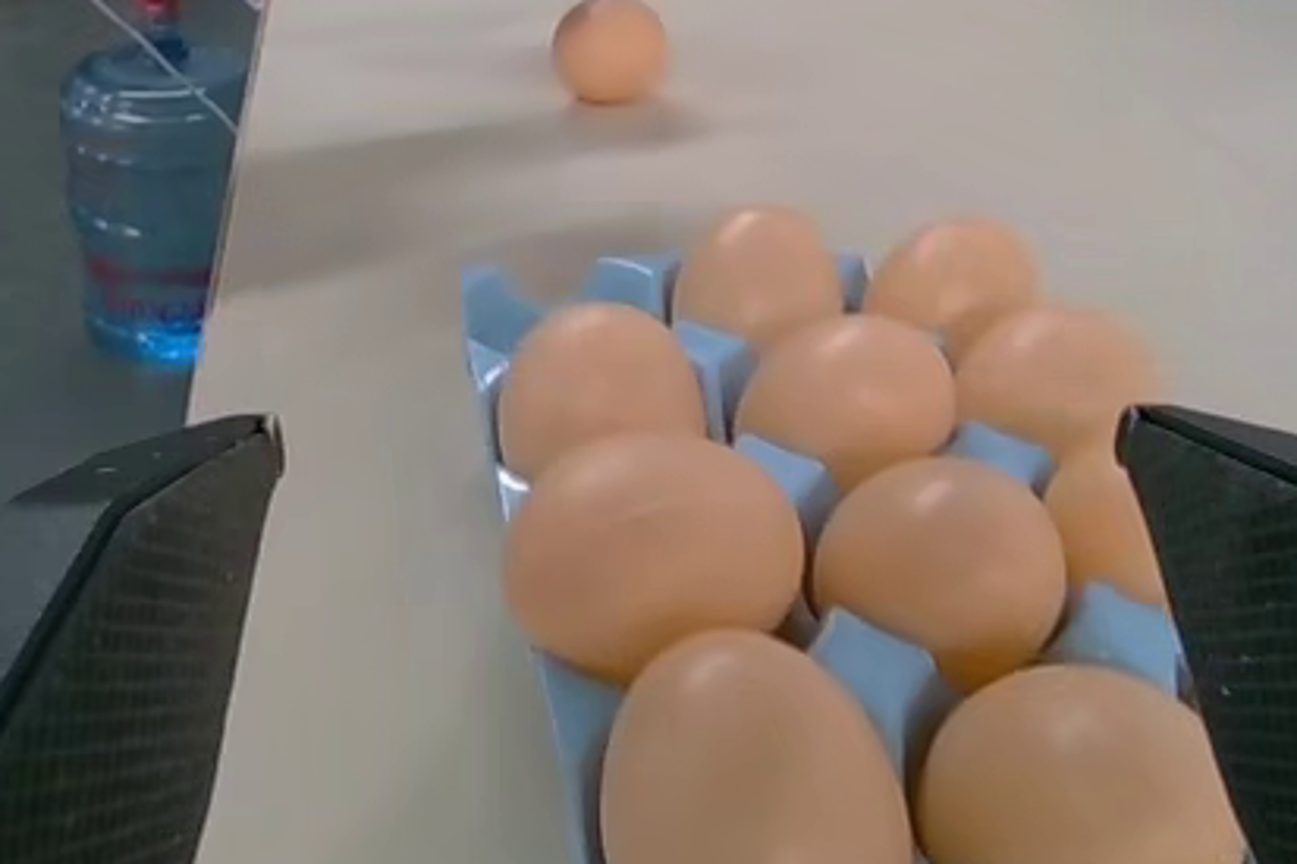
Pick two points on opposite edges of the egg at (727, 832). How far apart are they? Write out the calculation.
Actual size ~ 4.0 cm
Endpoints: (601, 832), (909, 832)
Size in the image = 909 - 601 = 308 px
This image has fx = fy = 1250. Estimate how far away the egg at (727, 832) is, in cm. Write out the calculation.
Depth = focal length * actual size / size in the image = 1250 * 4.0 / 308 = 16.2 cm
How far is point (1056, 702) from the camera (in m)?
0.176
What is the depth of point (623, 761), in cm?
16.6
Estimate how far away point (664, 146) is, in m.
0.478
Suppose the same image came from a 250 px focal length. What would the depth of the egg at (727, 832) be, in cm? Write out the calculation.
Depth = focal length * actual size / size in the image = 250 * 4.0 / 308 = 3.2 cm
